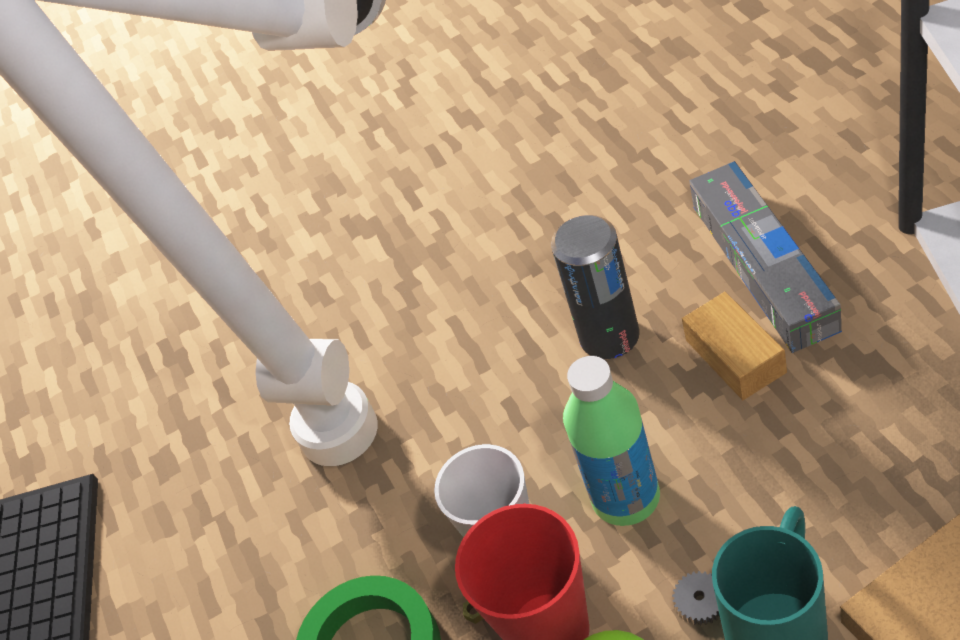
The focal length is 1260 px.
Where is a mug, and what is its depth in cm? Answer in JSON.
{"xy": [771, 583], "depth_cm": 90.5}
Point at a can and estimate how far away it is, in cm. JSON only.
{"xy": [596, 286], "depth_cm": 101.0}
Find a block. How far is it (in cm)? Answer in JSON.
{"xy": [734, 345], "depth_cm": 102.6}
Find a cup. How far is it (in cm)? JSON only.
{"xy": [524, 574], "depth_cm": 94.0}
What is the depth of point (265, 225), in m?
1.304
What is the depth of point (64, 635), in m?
1.031
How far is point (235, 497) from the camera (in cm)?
109.5
